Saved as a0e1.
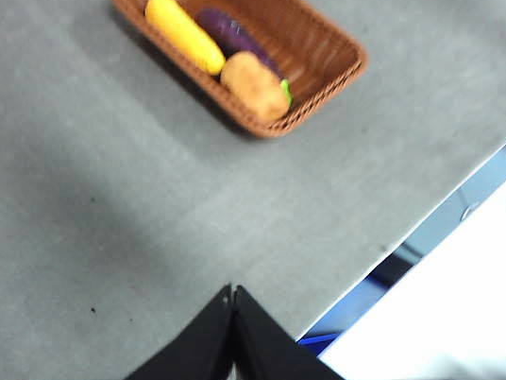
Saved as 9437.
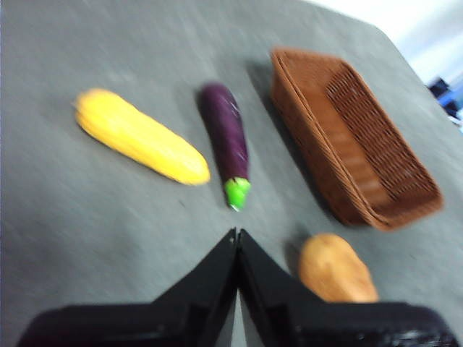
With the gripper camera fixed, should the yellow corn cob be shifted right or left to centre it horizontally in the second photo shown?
right
